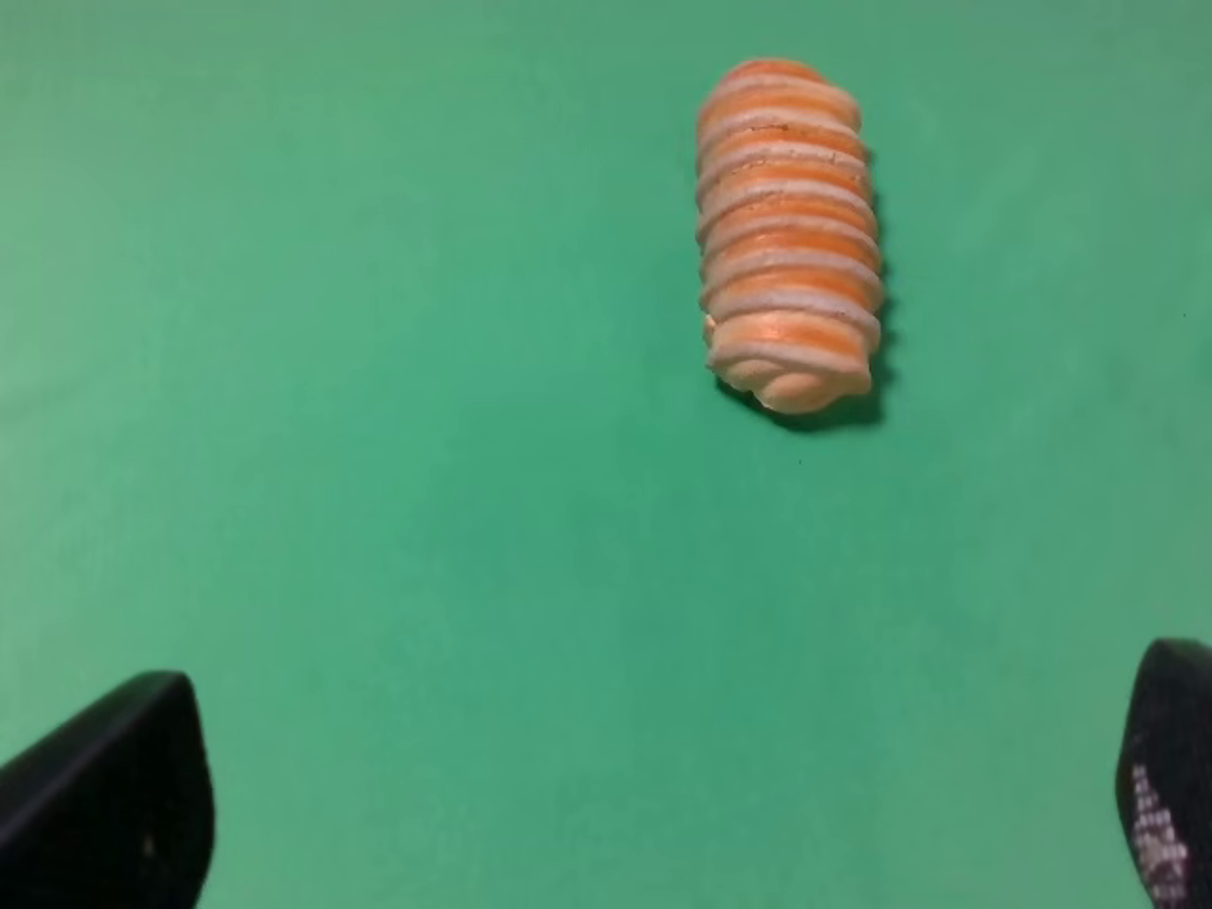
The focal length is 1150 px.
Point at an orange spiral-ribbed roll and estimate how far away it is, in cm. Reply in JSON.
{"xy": [792, 292], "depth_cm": 38.2}
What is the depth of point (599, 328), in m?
0.426
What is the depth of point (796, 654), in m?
0.363
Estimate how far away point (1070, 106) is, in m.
0.476
